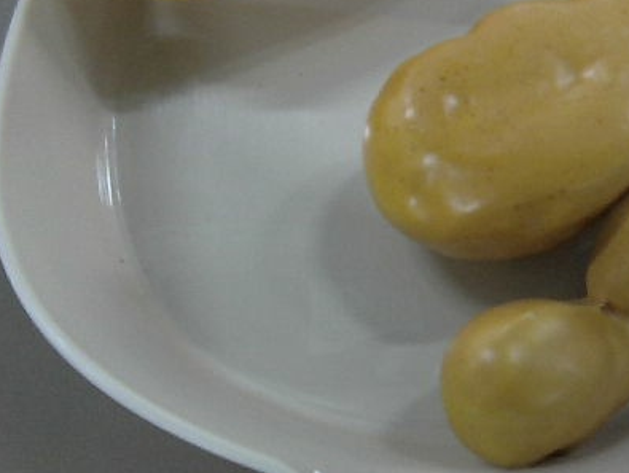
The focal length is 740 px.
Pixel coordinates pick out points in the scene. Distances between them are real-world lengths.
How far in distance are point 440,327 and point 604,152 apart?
68 millimetres

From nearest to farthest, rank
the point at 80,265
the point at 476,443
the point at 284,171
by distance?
the point at 476,443 → the point at 80,265 → the point at 284,171

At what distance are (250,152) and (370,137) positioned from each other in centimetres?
5.1

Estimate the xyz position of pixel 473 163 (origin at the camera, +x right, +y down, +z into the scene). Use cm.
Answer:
(3.7, -1.7, 17.2)

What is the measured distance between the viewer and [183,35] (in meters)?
0.238

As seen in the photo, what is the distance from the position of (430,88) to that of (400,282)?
59 millimetres

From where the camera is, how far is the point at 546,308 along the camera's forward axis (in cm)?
16.8

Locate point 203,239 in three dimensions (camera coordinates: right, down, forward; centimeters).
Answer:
(-3.2, 0.1, 22.1)

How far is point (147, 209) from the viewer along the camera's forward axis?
22.4 cm

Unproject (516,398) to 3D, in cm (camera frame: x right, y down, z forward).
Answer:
(4.5, 3.7, 16.2)

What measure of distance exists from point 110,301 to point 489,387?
103 millimetres

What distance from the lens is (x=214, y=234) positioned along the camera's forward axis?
221mm

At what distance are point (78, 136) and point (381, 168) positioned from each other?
94 millimetres

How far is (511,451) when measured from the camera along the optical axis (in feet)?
0.545

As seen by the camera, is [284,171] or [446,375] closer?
[446,375]

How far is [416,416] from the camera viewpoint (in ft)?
0.654

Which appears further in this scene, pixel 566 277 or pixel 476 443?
pixel 566 277

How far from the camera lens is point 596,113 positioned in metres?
0.169

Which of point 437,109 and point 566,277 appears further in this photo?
point 566,277

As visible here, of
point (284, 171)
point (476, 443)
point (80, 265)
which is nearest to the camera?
point (476, 443)

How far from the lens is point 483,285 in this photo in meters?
0.209

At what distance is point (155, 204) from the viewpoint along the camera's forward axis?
0.225 meters

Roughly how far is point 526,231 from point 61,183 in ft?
0.414
